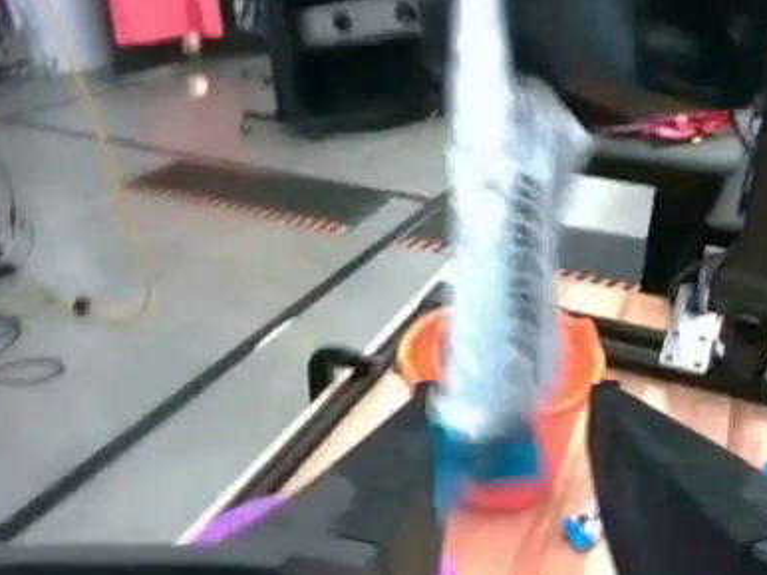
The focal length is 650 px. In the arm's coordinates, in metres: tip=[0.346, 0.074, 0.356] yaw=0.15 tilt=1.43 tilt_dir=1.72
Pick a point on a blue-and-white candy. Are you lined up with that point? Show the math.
Blue-and-white candy: at (497, 233)
Where the gripper would land if lowered straight down: (522, 410)
Error right in the picture ~ -0.006 m
Error up in the picture ~ 0.003 m
Picture right, in the arm's axes = (cos(yaw), sin(yaw)) = (cos(0.15), sin(0.15)) = (0.989, 0.149)
Picture up, in the arm's axes = (-sin(yaw), cos(yaw)) = (-0.149, 0.989)
Move = error right * picture right + error up * picture up = -0.006 * (0.989, 0.149) + 0.003 * (-0.149, 0.989) = (-0.006, 0.002) m
Target = tip + move = (0.346, 0.074) + (-0.006, 0.002) = (0.340, 0.076) m
Distance to move = sqrt((-0.006)**2 + 0.002**2) = 0.006 m
Lined up (within 0.02 m)? 0.006 < 0.02, so yes
